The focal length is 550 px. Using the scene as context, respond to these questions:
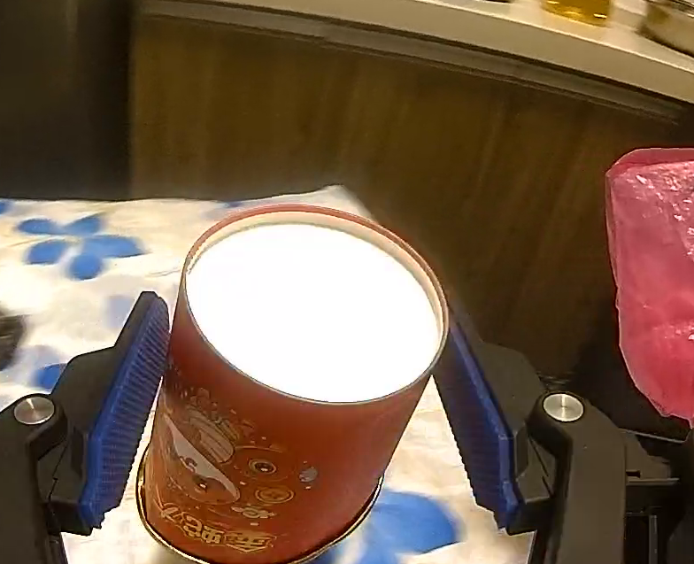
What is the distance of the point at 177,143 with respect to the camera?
34.06 inches

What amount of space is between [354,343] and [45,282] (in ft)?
0.967

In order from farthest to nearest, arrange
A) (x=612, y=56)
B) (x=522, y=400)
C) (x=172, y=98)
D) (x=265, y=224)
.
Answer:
1. (x=172, y=98)
2. (x=612, y=56)
3. (x=265, y=224)
4. (x=522, y=400)

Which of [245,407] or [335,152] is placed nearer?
[245,407]

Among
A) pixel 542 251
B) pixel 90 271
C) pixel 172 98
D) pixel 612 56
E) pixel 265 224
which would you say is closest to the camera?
pixel 265 224

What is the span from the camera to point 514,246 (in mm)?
897

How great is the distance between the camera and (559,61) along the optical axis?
0.700 m

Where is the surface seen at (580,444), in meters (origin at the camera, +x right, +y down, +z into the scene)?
(0.034, 0.025, 0.074)

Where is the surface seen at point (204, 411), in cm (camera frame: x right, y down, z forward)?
(-2.5, 2.4, 9.4)

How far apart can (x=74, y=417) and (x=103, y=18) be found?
32.12 inches

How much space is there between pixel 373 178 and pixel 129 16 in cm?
47.9

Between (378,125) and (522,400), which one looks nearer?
(522,400)

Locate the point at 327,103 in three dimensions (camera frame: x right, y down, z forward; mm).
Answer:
(-28, -269, 794)

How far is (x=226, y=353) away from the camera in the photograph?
8.6 centimetres

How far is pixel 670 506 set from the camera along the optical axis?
0.227 feet

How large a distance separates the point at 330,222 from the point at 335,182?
0.764 meters

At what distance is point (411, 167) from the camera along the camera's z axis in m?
0.837

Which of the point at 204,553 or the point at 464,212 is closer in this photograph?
the point at 204,553

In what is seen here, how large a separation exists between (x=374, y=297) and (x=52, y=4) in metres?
0.762

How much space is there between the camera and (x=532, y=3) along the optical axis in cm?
99.5

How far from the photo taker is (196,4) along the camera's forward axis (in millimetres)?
725

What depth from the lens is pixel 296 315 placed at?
0.320ft

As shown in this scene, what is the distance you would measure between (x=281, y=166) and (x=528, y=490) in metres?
0.833
